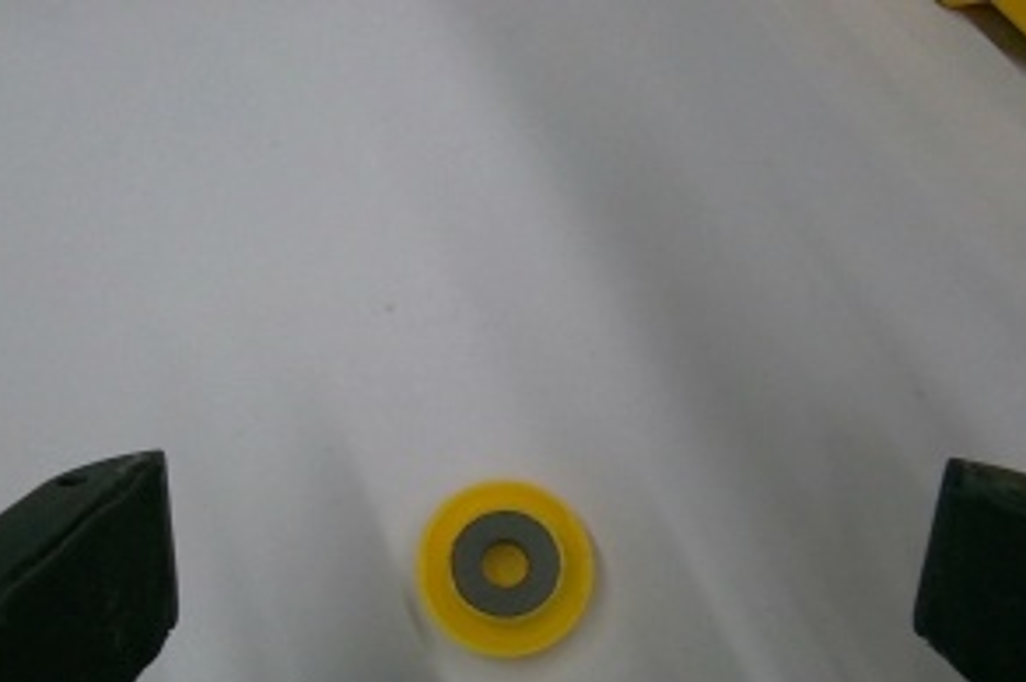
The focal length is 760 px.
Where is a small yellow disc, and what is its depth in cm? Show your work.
Position in the image: (513, 638)
Edge pixels: (418, 570), (593, 570)
Span in pixels = 593 − 418 = 175 px
True span ≈ 2.9 cm
Distance from the camera = focal length × true span ÷ span in pixels = 760 × 2.9 ÷ 175 = 12.6 cm
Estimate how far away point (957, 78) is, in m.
0.178
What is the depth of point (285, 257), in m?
0.158
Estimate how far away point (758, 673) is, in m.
0.126
